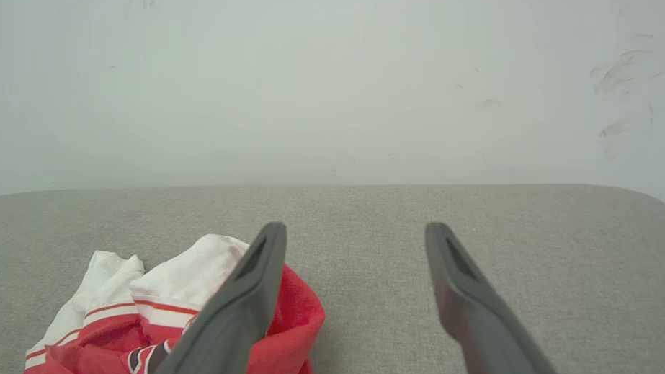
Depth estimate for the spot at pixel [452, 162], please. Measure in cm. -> Around 62.2 cm.
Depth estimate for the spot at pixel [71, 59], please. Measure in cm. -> Around 65.2 cm.
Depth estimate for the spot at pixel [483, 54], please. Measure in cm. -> Around 53.8 cm.
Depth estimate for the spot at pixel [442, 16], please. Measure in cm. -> Around 52.6 cm.
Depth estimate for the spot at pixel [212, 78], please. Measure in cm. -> Around 62.6 cm.
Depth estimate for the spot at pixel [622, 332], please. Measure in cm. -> Around 24.5 cm.
